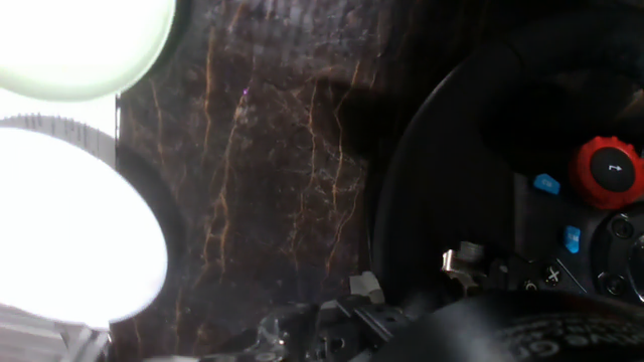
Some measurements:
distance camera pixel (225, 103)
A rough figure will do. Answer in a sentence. Seen from the camera, pixel (225, 103) lies at a depth of 14 in.
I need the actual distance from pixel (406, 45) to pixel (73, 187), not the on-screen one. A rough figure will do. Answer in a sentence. The real-world distance between pixel (406, 45) and pixel (73, 187) is approximately 11 in.
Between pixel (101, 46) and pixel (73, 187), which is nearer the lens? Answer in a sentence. Measured from the camera, the closer of pixel (73, 187) and pixel (101, 46) is pixel (101, 46).
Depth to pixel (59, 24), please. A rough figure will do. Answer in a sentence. Along the camera's viewing axis, pixel (59, 24) is 13 in out.
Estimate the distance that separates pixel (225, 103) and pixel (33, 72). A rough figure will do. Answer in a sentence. A string stretched from pixel (225, 103) to pixel (33, 72) would measure 5 in.
